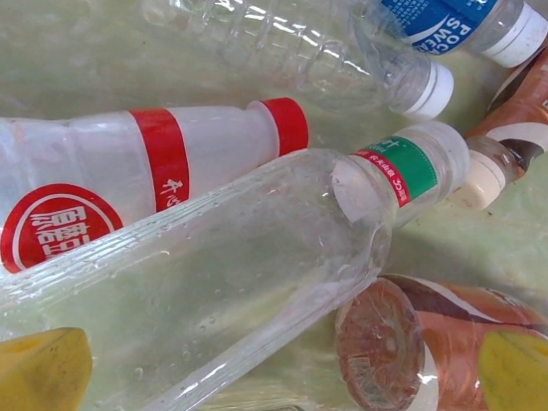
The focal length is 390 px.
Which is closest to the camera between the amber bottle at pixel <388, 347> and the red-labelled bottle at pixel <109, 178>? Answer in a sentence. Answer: Between the amber bottle at pixel <388, 347> and the red-labelled bottle at pixel <109, 178>, the lens is nearest to the red-labelled bottle.
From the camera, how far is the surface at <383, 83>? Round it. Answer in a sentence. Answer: Seen from the camera, the surface at <383, 83> lies at a depth of 18 centimeters.
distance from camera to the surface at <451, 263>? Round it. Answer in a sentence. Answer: The estimated depth of the surface at <451, 263> from the camera is 22 centimeters.
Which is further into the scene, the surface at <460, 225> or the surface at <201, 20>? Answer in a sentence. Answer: Of the surface at <460, 225> and the surface at <201, 20>, the more remote from the camera is the surface at <460, 225>.
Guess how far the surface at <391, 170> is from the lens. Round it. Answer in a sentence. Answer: The range from the camera to the surface at <391, 170> is 17 centimeters.
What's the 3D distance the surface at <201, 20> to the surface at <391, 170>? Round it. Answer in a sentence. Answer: Going straight from the surface at <201, 20> to the surface at <391, 170> covers 10 centimeters.
